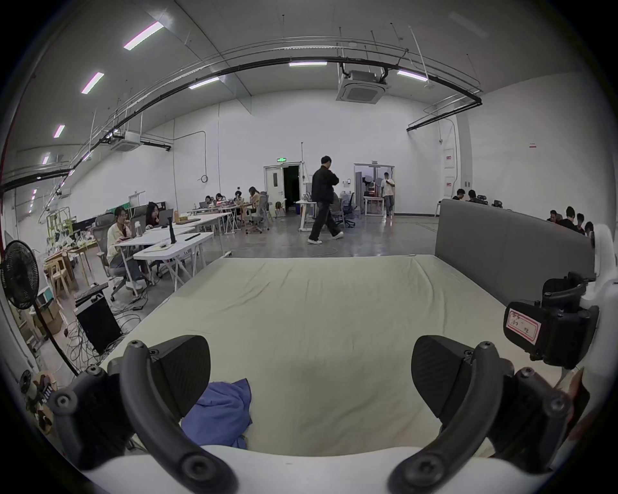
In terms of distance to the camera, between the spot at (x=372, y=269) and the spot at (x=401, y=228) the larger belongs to the spot at (x=401, y=228).
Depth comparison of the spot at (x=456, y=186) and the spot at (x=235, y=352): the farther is the spot at (x=456, y=186).
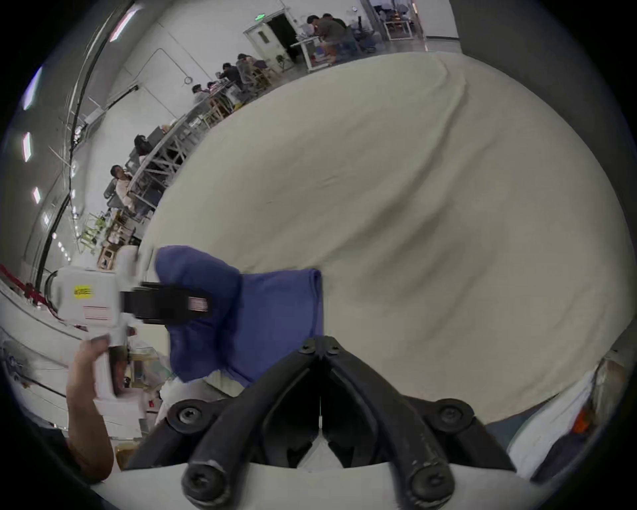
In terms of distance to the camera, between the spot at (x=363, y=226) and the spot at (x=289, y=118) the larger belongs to the spot at (x=289, y=118).
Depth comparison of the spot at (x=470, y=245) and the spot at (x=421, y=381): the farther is the spot at (x=470, y=245).
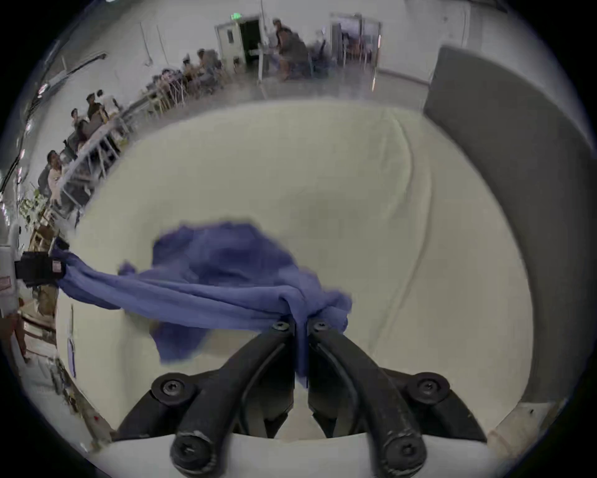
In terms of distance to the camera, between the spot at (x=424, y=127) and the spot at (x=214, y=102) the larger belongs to the spot at (x=214, y=102).
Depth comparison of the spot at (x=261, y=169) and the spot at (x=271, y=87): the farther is the spot at (x=271, y=87).
